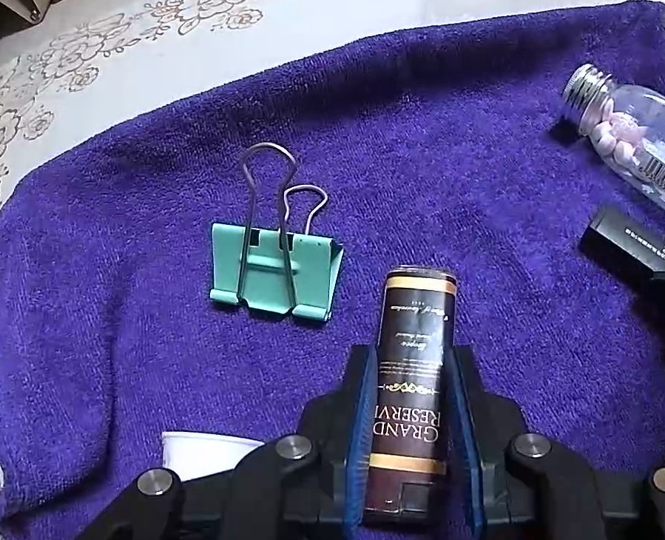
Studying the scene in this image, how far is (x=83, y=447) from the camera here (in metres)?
0.114

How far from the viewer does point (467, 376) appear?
10.4 centimetres

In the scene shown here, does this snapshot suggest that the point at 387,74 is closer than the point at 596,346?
No

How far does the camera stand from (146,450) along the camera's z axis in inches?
5.19

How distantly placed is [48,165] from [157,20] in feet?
0.611

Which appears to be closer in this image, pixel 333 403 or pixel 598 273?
pixel 333 403

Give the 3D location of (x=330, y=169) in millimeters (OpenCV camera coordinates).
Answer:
(-1, -40, 179)

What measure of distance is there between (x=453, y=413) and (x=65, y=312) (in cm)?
12.8

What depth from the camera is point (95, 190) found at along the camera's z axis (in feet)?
0.532

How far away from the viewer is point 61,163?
0.515ft

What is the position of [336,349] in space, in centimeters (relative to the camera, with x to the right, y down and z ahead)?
(0.1, 2.5, 14.3)

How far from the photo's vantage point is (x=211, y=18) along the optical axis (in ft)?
0.881

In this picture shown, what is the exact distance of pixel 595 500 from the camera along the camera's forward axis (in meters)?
0.059

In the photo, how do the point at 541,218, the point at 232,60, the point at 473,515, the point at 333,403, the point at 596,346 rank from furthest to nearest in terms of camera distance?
the point at 232,60 → the point at 541,218 → the point at 596,346 → the point at 333,403 → the point at 473,515

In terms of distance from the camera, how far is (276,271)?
14.4cm

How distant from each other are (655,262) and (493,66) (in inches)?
4.57

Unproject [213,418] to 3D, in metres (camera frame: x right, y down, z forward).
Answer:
(-0.039, 0.047, 0.136)

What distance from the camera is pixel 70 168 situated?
158 mm

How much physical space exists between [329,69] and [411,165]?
0.170 ft

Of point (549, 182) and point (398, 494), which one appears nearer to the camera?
point (398, 494)

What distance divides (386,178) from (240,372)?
91mm

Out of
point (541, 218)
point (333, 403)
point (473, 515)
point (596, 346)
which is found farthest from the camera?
point (541, 218)
